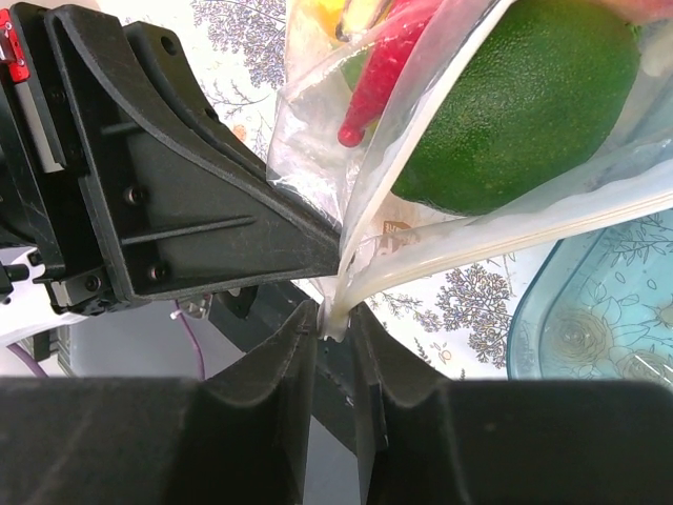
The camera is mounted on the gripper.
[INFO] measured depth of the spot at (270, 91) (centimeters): 35.4
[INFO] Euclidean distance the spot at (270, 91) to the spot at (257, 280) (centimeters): 25.3
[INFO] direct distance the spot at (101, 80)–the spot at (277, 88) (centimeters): 23.8
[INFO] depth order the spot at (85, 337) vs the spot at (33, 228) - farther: spot at (85, 337)
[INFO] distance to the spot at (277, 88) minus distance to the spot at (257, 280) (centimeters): 19.7
